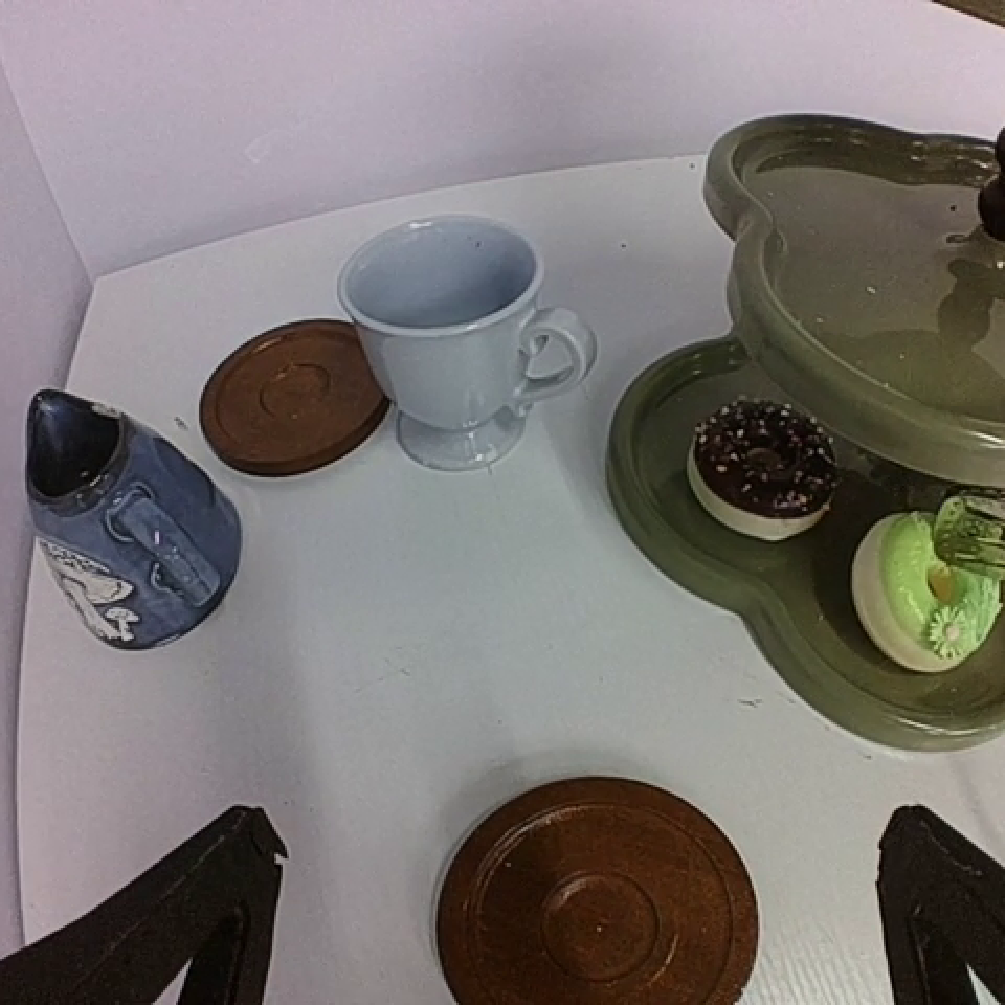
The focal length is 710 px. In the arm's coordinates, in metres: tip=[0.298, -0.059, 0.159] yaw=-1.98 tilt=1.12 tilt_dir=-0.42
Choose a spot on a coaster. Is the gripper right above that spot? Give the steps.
Coaster: at (604, 930)
Where the gripper would land: (566, 924)
Gap right in the image: about 0.013 m
Gap up in the image: about -0.002 m
Image right, in the arm's axes = (cos(yaw), sin(yaw)) = (cos(-1.98), sin(-1.98)) = (-0.398, -0.917)
Image up, in the arm's axes = (-sin(yaw), cos(yaw)) = (0.917, -0.398)
Move = gap right * image right + gap up * image up = 0.013 * (-0.398, -0.917) + (-0.002) * (0.917, -0.398) = (-0.007, -0.011) m
New position = tip + move = (0.298, -0.059) + (-0.007, -0.011) = (0.291, -0.070) m
Length of the move = sqrt((-0.007)^2 + (-0.011)^2) = 0.013 m
Lined up (within 0.02 m)? 0.013 < 0.02, so yes
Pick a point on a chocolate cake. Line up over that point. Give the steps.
Chocolate cake: at (765, 467)
Where the gripper would land: (566, 924)
Gap right in the image: about 0.085 m
Gap up in the image: about 0.182 m
Image right, in the arm's axes = (cos(yaw), sin(yaw)) = (cos(-1.98), sin(-1.98)) = (-0.398, -0.917)
Image up, in the arm's axes = (-sin(yaw), cos(yaw)) = (0.917, -0.398)
Move = gap right * image right + gap up * image up = 0.085 * (-0.398, -0.917) + 0.182 * (0.917, -0.398) = (0.133, -0.150) m
New position = tip + move = (0.298, -0.059) + (0.133, -0.150) = (0.431, -0.209) m
Length of the move = sqrt(0.133^2 + (-0.150)^2) = 0.200 m
Already lined up (within 0.02 m)? 0.200 >= 0.02, so no
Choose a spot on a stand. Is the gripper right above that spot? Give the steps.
Stand: at (855, 679)
Where the gripper would land: (566, 924)
Gap right in the image: about 0.116 m
Gap up in the image: about 0.090 m
Image right, in the arm's axes = (cos(yaw), sin(yaw)) = (cos(-1.98), sin(-1.98)) = (-0.398, -0.917)
Image up, in the arm's axes = (-sin(yaw), cos(yaw)) = (0.917, -0.398)
Move = gap right * image right + gap up * image up = 0.116 * (-0.398, -0.917) + 0.090 * (0.917, -0.398) = (0.036, -0.142) m
New position = tip + move = (0.298, -0.059) + (0.036, -0.142) = (0.334, -0.201) m
Length of the move = sqrt(0.036^2 + (-0.142)^2) = 0.146 m
Lined up (within 0.02 m)? 0.146 >= 0.02, so no
